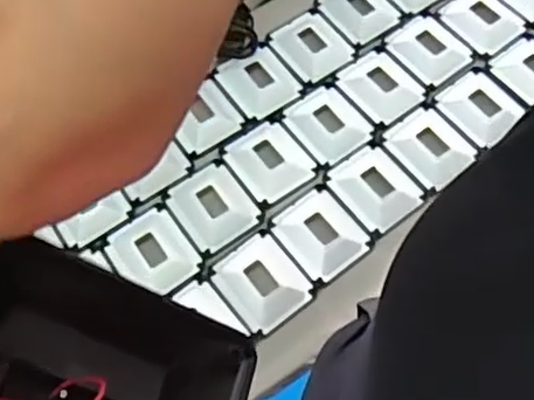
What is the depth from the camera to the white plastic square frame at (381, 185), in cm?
68.6
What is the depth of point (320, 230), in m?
0.65
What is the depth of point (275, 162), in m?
0.69
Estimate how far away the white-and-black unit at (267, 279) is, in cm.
64.2
